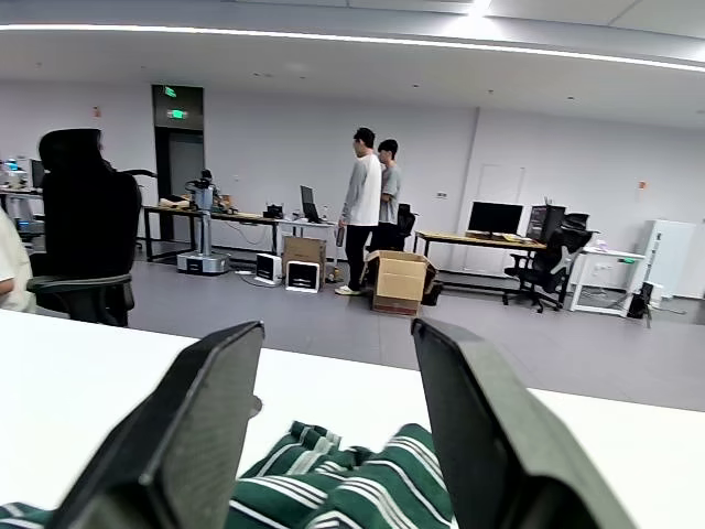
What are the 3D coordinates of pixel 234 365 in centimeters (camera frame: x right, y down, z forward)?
(-2.7, 1.8, 8.1)

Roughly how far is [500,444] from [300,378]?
1.231ft

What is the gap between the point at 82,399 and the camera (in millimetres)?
342

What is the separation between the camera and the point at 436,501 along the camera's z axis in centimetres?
21.4

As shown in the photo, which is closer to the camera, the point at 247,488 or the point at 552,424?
the point at 552,424

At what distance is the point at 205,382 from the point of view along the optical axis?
2.61 inches

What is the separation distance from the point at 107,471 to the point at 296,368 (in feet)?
1.292

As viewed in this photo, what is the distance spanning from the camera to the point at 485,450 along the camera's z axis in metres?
0.061

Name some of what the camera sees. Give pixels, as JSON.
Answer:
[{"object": "black office chair", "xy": [83, 220]}]

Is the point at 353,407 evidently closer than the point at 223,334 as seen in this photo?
No

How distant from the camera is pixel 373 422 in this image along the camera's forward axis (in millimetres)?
341

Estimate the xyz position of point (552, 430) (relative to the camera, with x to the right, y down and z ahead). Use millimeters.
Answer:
(35, 24, 58)

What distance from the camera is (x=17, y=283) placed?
1.017m

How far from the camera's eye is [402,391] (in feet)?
1.319

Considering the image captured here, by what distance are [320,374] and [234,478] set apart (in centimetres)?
35.1

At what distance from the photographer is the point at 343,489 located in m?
0.206

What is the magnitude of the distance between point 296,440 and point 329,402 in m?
0.083

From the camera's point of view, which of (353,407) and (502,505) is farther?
(353,407)
